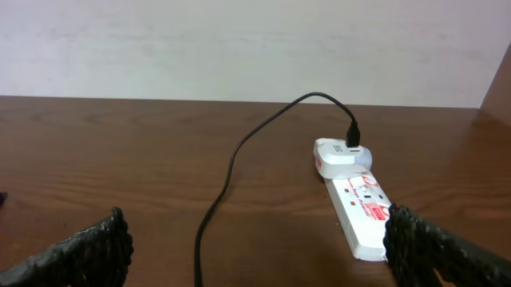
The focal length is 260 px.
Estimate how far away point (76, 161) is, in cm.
41.1
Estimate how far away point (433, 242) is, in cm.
7.0
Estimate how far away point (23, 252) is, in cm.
27.2
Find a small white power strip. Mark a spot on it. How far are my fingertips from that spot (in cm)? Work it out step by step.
Where the fingertips would meet: pixel (252, 237), depth ≈ 9.5 cm
Small white power strip: pixel (343, 163), depth ≈ 32.9 cm
Ahead = object depth − fingertip depth = 32.9 − 9.5 = 23.4 cm
Right of the fingertips ≈ 11.5 cm
Down from the fingertips ≈ -0.8 cm
Total distance = √(ahead² + right² + down²) = √(23.4² + 11.5² + (-0.8)²) = 26.1 cm
